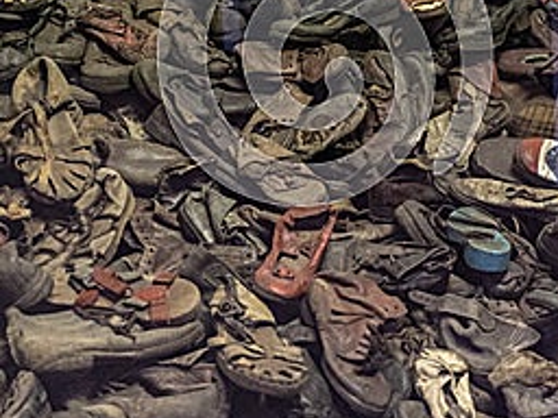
[request] How far into the scene is the brown leather shoe seen at (354, 336), counting from the camera, in m? Just the number.
[reply] 4.0
[request] Guess how far the slipper seen at (138, 299) is from the lens. Report lengths in m. Just the number.
[reply] 4.1
[request] How far from the camera would you say the surface at (484, 360) is, in m? Just the number.
[reply] 4.0
[request] How far off is the slipper seen at (138, 299) from the surface at (96, 120), in m? Just the number.
[reply] 0.5
[request] the depth at the surface at (454, 94), in m? Just the number.
[reply] 4.5
[request] I'm wondering how far the surface at (158, 72) is from the brown leather shoe seen at (354, 336). Report lengths in m. Just the number.
[reply] 0.7
[request] Tell me the distance from the camera to the surface at (158, 72). Report lengths in m. Just the number.
[reply] 4.5
[request] 2.1 m: is the surface at (96, 120) farther than that from the camera?
[reply] Yes.
